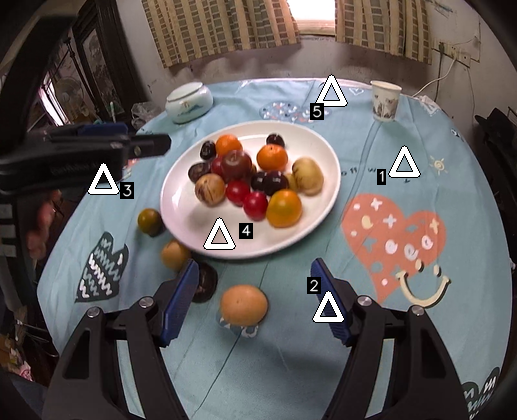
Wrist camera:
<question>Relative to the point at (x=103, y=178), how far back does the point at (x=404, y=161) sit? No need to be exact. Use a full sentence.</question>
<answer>Depth-wise, the point at (x=404, y=161) exceeds the point at (x=103, y=178) by 18 centimetres.</answer>
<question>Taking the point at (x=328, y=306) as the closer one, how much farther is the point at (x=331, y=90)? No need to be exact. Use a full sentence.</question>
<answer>The distance from the camera to the point at (x=331, y=90) exceeds that to the point at (x=328, y=306) by 36 centimetres.</answer>
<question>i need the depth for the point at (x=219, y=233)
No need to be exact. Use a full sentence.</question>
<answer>The distance from the camera to the point at (x=219, y=233) is 24 centimetres.</answer>
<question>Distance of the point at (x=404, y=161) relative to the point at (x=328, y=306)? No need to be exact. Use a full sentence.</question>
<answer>The distance separating the point at (x=328, y=306) and the point at (x=404, y=161) is roughly 30 centimetres.</answer>
